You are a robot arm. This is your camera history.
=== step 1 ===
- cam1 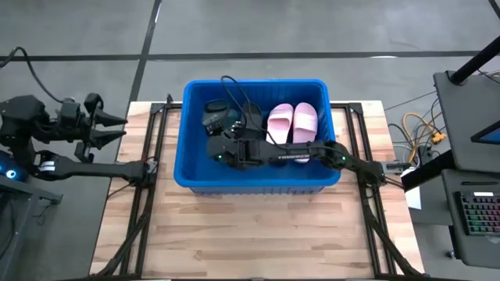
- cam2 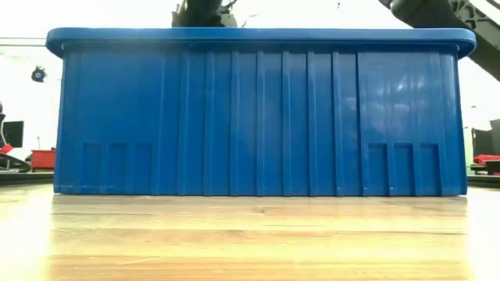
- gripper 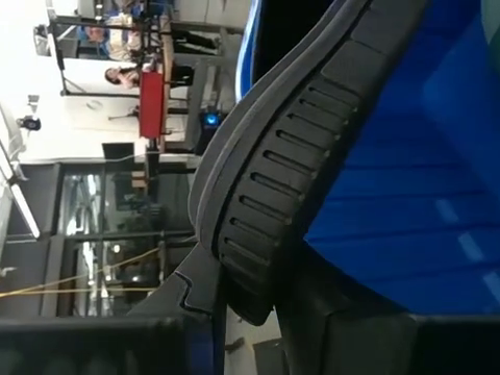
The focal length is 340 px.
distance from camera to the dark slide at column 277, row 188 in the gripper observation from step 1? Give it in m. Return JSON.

{"value_m": 0.08}

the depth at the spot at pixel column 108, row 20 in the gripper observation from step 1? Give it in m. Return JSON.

{"value_m": 3.40}

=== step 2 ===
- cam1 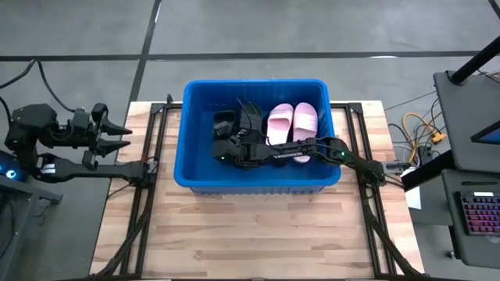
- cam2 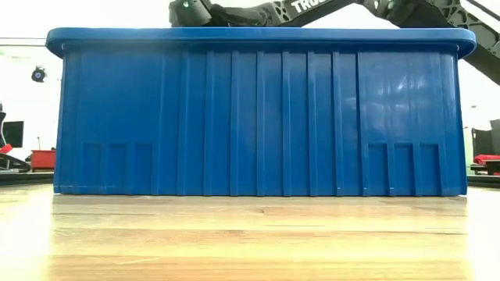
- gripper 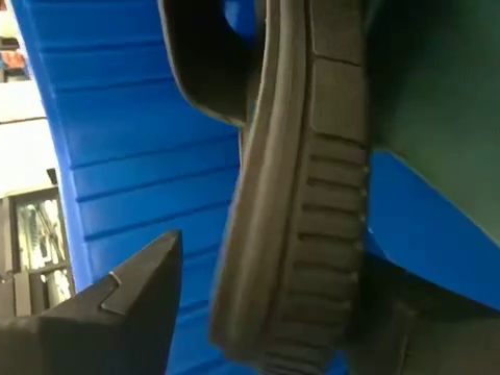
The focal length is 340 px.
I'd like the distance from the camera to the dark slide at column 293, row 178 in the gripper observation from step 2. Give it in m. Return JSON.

{"value_m": 0.08}

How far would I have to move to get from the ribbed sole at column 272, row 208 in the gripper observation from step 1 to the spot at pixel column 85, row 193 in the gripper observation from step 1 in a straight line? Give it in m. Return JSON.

{"value_m": 4.92}

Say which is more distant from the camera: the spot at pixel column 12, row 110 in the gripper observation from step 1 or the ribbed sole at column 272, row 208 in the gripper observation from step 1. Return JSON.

{"value": "spot at pixel column 12, row 110 in the gripper observation from step 1"}

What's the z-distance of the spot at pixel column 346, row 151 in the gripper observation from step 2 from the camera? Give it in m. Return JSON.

{"value_m": 0.08}

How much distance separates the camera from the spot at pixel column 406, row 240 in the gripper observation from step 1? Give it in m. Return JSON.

{"value_m": 0.25}

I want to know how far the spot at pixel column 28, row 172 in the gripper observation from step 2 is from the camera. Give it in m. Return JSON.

{"value_m": 3.99}

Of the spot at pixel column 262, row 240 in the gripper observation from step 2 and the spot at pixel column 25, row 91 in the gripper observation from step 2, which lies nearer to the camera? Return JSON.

{"value": "spot at pixel column 262, row 240 in the gripper observation from step 2"}

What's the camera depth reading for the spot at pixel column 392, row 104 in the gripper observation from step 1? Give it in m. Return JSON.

{"value_m": 0.35}

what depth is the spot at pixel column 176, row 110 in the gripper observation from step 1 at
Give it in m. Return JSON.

{"value_m": 3.92}

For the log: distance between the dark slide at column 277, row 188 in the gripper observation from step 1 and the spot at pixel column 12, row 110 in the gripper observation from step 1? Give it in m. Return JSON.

{"value_m": 4.89}

